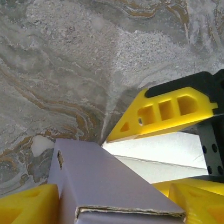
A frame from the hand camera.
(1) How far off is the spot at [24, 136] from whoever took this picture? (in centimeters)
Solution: 18.8 centimeters, roughly.
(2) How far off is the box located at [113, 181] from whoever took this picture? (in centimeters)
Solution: 9.1 centimeters, roughly.
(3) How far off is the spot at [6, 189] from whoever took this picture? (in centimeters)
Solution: 18.4 centimeters, roughly.
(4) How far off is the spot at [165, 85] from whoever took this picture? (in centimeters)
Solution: 12.5 centimeters, roughly.
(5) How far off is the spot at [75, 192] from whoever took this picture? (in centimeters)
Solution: 7.3 centimeters, roughly.
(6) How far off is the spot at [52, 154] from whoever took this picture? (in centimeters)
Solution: 19.6 centimeters, roughly.
